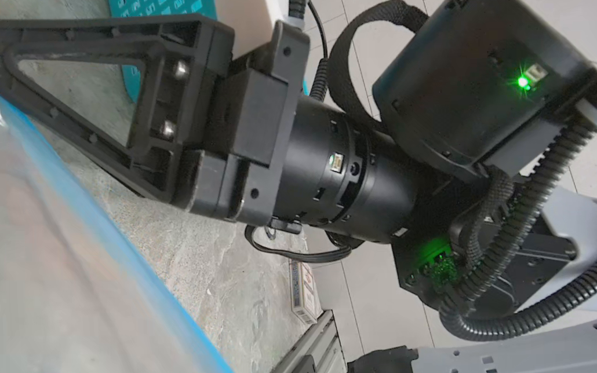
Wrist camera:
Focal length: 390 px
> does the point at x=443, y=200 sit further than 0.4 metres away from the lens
No
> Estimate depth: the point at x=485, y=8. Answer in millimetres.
Around 159 millimetres
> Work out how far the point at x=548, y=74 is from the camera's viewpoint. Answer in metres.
Around 0.157 metres
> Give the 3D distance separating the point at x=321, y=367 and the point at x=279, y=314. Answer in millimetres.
Around 135 millimetres
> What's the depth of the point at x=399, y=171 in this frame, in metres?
Around 0.198 metres
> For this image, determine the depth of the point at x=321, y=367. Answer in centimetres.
Around 55.6 centimetres
